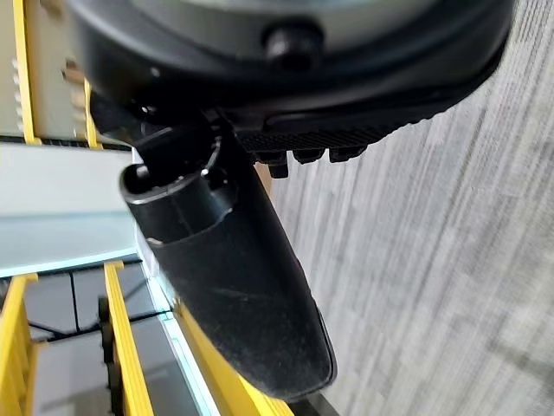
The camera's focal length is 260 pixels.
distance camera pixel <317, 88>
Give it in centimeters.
About 5.0 centimetres.
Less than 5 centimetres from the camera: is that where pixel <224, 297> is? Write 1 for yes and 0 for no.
0
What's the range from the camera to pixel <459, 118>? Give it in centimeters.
Looks like 56.5 centimetres.
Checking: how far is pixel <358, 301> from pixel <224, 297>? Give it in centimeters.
The distance is about 82.2 centimetres.
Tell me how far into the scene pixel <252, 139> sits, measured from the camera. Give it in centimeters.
Roughly 7.3 centimetres from the viewpoint.
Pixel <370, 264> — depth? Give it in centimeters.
The depth is 76.9 centimetres.
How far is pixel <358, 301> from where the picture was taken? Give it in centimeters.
Maybe 80.9 centimetres.
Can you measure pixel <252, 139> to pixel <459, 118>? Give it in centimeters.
Estimated: 66.4 centimetres.
